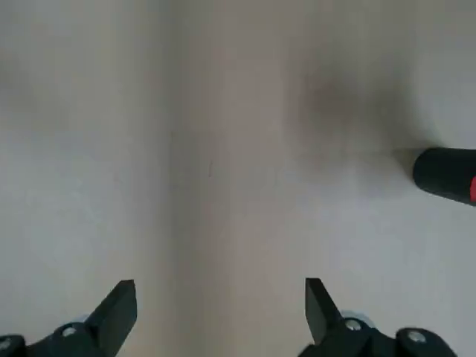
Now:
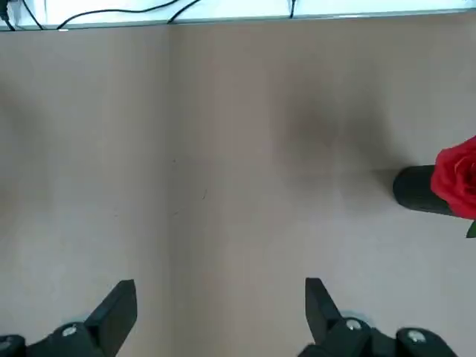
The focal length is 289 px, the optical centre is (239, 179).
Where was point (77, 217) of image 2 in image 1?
[75, 193]
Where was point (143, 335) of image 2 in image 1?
[147, 309]
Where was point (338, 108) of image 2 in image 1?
[361, 80]
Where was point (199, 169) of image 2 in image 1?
[203, 145]
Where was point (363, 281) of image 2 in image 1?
[371, 265]
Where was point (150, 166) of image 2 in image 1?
[150, 140]
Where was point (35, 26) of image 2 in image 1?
out of view
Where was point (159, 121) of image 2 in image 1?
[159, 90]
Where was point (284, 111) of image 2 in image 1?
[299, 81]
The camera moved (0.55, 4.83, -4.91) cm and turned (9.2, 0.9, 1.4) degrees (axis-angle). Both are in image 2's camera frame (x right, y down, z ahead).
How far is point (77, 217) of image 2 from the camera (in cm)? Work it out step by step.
Match in image 1: (75, 193)
Lens distortion: small
With the camera's turn undone = (75, 193) rotated by (-9.2, -0.9, -1.4) degrees = (66, 245)
Shift in y = 245 - 217 = 28 px
Pixels from centre = 245 - 179 = 66 px
Depth = (focal length * move down - pixels from centre * move ahead) / shift = (289 * 4.83 - 66 * (-4.91)) / 28 = (1395.87 - (-324.06)) / 28 = 1719.93 / 28 = 61.4 cm
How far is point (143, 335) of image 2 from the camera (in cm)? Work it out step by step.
Match in image 1: (147, 309)
Lens distortion: small
With the camera's turn undone = (147, 309) rotated by (-9.2, -0.9, -1.4) degrees = (137, 373)
Shift in y = 373 - 335 = 38 px
Pixels from centre = 373 - 179 = 194 px
Depth = (focal length * move down - pixels from centre * move ahead) / shift = (289 * 4.83 - 194 * (-4.91)) / 38 = (1395.87 - (-952.54)) / 38 = 2348.41 / 38 = 61.8 cm
